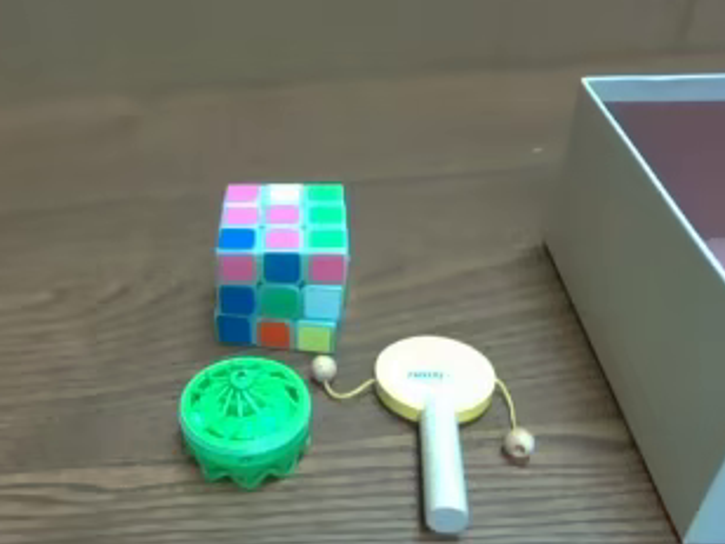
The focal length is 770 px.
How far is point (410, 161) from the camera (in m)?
0.492
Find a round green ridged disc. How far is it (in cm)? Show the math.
Pixel: (243, 403)
Edge pixels: (244, 356), (244, 486)
Apparent span = 486 - 356 = 130 px
Actual span: about 5.5 cm
Depth = focal length * actual span / apparent span = 770 * 5.5 / 130 = 32.6 cm
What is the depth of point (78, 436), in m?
0.324
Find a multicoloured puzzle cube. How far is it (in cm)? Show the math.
Pixel: (281, 241)
Edge pixels: (283, 184), (283, 347)
Apparent span = 347 - 184 = 163 px
Actual span: about 7.5 cm
Depth = focal length * actual span / apparent span = 770 * 7.5 / 163 = 35.4 cm
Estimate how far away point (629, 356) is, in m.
0.309
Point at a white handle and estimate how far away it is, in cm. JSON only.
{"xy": [439, 418], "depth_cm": 30.6}
